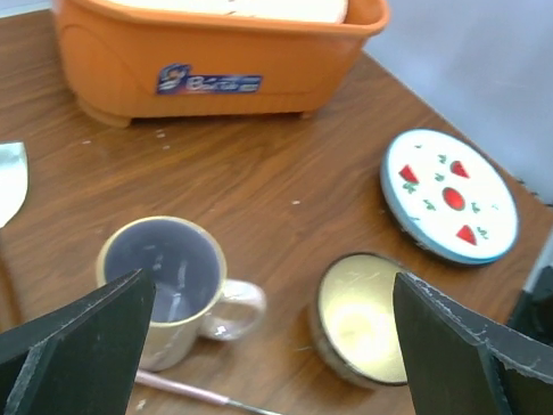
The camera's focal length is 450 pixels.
From the camera, how far is the spot at pixel <99, 84> in centimeters? Tell me briefly.
46.0 cm from the camera.
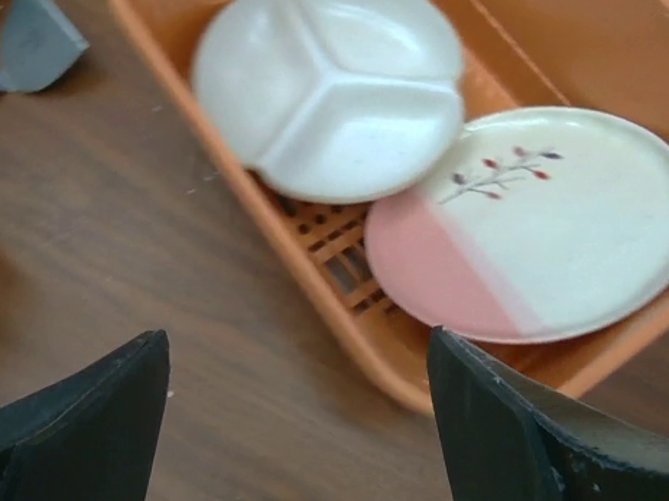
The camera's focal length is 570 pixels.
From the camera, how far is the spot at pixel <182, 458> in centimeters? Tell me briefly.
40.7 cm from the camera.
